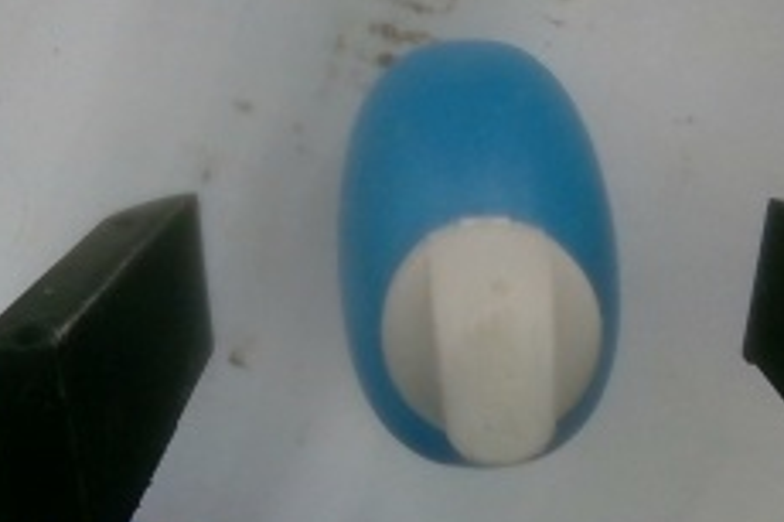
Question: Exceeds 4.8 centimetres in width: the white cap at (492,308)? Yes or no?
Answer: No.

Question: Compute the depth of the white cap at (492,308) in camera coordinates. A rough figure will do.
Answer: 10 centimetres.

